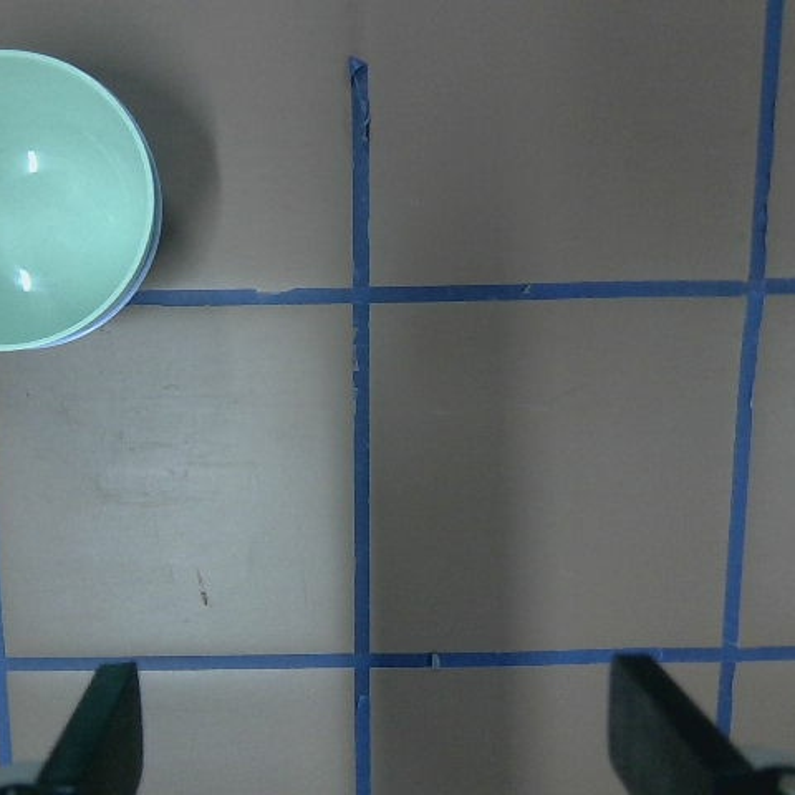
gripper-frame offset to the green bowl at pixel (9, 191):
0.189 meters left, 0.146 meters up, 0.303 meters forward
